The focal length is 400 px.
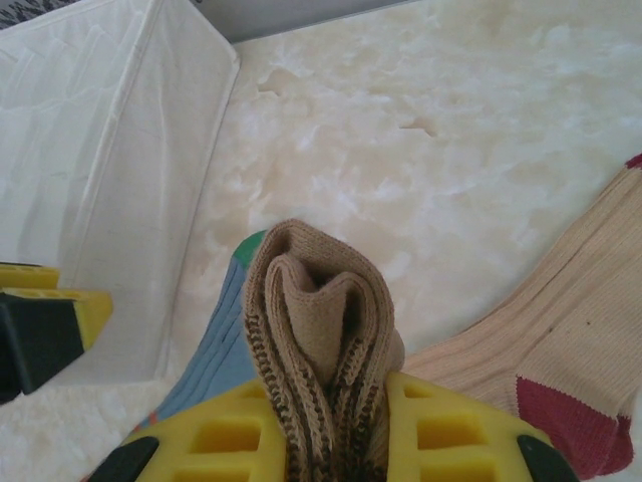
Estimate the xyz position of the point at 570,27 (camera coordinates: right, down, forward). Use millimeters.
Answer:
(163, -143, 256)

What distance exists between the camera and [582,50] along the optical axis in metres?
0.25

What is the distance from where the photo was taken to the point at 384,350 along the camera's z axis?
7.6 cm

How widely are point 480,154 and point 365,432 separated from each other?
237 mm

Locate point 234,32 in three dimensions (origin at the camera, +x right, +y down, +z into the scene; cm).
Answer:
(-9.2, -22.4, 41.4)

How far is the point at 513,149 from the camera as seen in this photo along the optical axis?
0.25 meters

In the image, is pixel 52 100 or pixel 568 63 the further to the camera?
pixel 52 100

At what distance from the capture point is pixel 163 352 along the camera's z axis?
1.145 ft

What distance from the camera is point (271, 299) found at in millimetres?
73

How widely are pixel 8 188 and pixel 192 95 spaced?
21.1 cm

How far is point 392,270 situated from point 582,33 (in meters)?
0.20

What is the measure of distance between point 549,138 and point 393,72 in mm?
129

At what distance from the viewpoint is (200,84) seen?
1.220ft

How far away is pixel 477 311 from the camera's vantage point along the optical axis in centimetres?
24.0

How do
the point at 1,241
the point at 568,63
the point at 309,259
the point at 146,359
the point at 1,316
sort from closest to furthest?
1. the point at 309,259
2. the point at 1,316
3. the point at 568,63
4. the point at 146,359
5. the point at 1,241

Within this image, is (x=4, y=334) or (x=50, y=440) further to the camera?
(x=50, y=440)

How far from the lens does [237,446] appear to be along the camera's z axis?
72mm

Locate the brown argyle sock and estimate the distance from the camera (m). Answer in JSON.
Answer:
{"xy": [321, 291], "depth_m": 0.070}
